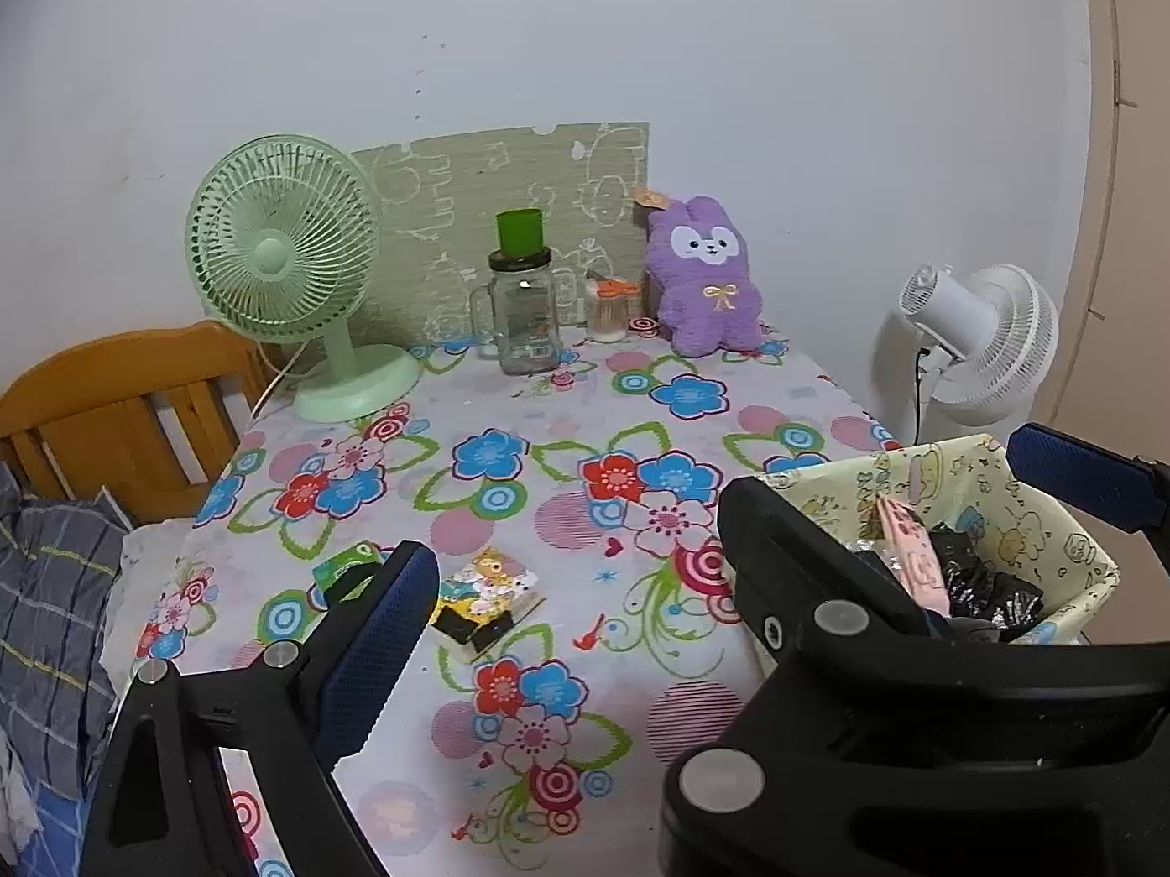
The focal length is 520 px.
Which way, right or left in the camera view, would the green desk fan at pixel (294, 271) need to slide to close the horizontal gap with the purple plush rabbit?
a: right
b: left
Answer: a: right
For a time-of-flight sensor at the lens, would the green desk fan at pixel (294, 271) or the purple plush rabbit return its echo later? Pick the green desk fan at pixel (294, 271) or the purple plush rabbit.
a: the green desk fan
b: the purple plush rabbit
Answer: b: the purple plush rabbit
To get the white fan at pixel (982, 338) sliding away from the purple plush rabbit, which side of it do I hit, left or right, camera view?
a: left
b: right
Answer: a: left
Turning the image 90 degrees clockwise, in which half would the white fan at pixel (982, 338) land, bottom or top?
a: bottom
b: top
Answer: a: bottom
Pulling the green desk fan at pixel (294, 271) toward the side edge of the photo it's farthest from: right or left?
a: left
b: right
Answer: b: right
